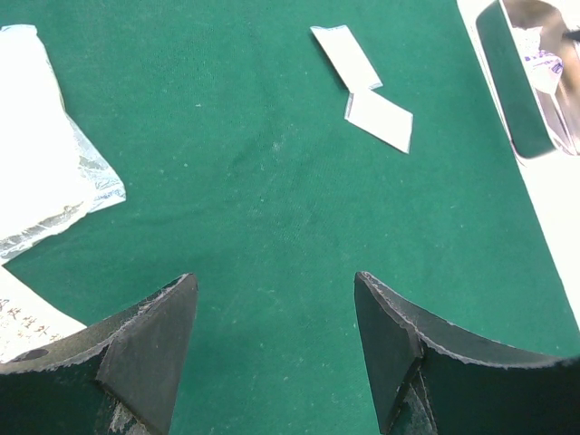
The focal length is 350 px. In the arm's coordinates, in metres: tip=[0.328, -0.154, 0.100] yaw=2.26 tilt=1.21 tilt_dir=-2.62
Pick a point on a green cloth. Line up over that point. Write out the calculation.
Green cloth: pixel (212, 101)
Where the gripper would land: (226, 300)
Gap right in the image ≈ -0.021 m
Gap up in the image ≈ 0.140 m
Image right, in the arm's axes = (cos(yaw), sin(yaw)) = (cos(2.26), sin(2.26)) = (-0.636, 0.772)
Image up, in the arm's axes = (-sin(yaw), cos(yaw)) = (-0.772, -0.636)
Move = gap right * image right + gap up * image up = -0.021 * (-0.636, 0.772) + 0.140 * (-0.772, -0.636) = (-0.095, -0.105) m
New position = tip + move = (0.328, -0.154) + (-0.095, -0.105) = (0.233, -0.259) m
Length of the move = sqrt((-0.095)^2 + (-0.105)^2) = 0.142 m
Lined up already (within 0.02 m)? 0.142 >= 0.02, so no
